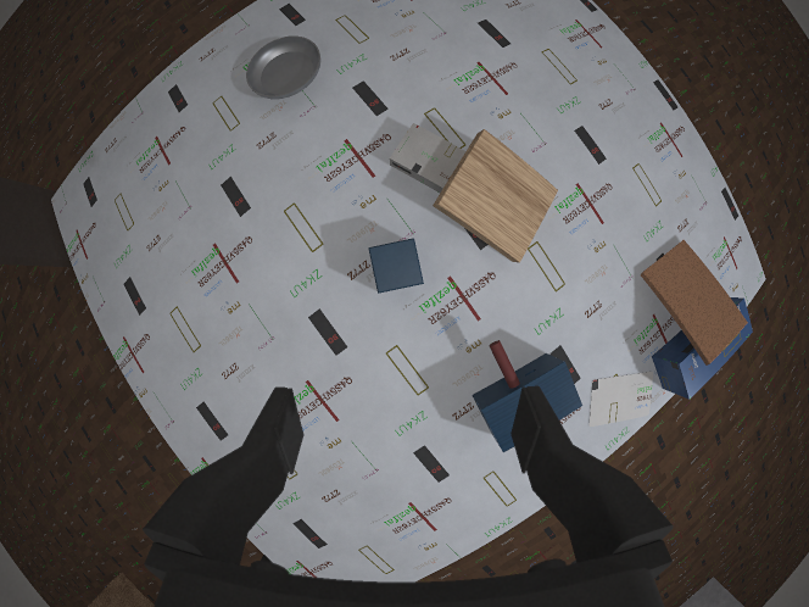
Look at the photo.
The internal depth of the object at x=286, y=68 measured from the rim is 16 mm.
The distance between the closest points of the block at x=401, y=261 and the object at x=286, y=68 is 182 mm.
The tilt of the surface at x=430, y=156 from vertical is 90°.
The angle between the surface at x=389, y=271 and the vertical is 90°.
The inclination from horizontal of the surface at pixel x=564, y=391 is 0°.
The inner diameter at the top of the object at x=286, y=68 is 79 mm.
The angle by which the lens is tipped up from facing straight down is 2°.
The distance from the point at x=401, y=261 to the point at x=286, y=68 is 253 mm.
